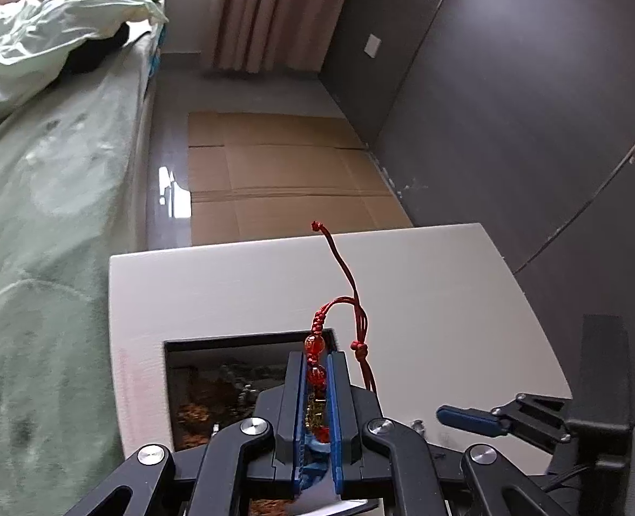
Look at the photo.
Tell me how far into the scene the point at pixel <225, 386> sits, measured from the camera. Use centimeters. 17.8
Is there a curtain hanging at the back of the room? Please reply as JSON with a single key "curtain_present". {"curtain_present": "yes"}
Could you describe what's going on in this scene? A dark gripper with blue-lined jaws is holding a beaded ornament with a red cord above a white surface that has a rectangular opening in it. Behind it, flattened brown cardboard lies on a shiny floor. A bed with green covering is on the left, and there is a dark wall on the right.
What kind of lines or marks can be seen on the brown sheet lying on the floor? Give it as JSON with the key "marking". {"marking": "straight fold creases"}
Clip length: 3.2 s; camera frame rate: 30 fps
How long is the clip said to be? 3.2 seconds
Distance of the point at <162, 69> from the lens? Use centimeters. 127.9
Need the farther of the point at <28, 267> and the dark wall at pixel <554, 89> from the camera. dark wall at pixel <554, 89>
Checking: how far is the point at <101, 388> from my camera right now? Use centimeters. 18.8
